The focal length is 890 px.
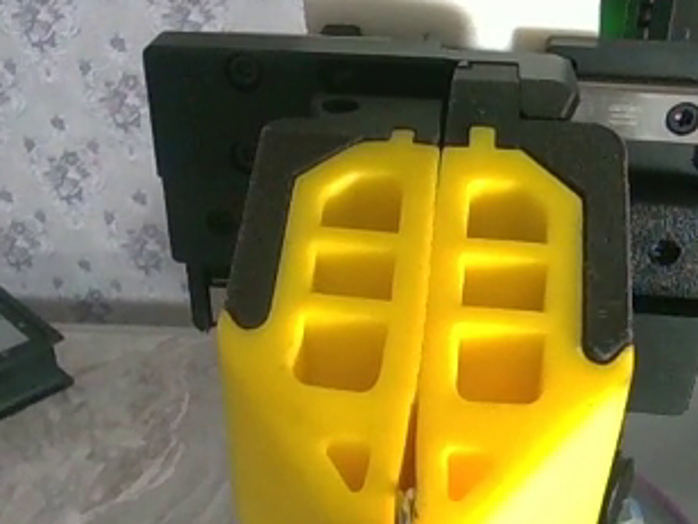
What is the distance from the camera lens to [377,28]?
0.565 feet

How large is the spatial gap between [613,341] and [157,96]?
0.084 metres

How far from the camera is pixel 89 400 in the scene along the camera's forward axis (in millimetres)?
639

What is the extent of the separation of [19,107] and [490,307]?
26.81 inches

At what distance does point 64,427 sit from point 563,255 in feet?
1.836

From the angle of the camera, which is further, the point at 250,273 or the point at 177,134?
the point at 177,134

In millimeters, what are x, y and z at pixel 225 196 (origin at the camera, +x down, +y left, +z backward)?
(-11, 22, -157)

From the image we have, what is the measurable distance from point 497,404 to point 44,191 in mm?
712

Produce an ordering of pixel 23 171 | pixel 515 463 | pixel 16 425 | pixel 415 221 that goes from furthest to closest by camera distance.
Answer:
1. pixel 23 171
2. pixel 16 425
3. pixel 415 221
4. pixel 515 463

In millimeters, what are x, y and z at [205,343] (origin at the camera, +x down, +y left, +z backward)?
(64, 112, -698)

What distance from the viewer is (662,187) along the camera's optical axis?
0.152 meters

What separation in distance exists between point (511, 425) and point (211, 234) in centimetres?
8.0

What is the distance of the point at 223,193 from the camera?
0.514 ft

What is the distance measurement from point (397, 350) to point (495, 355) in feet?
0.040

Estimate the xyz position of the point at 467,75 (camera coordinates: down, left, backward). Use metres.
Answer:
(-0.028, -0.018, -0.137)

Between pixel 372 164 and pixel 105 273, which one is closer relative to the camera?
pixel 372 164

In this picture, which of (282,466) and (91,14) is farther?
(91,14)

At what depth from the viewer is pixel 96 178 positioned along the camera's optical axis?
0.744 m

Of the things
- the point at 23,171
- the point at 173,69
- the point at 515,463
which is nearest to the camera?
the point at 515,463

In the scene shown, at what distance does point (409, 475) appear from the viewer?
0.100m

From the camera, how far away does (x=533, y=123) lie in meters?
0.129

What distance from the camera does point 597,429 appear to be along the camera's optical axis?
101mm

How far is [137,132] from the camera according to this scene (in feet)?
2.371
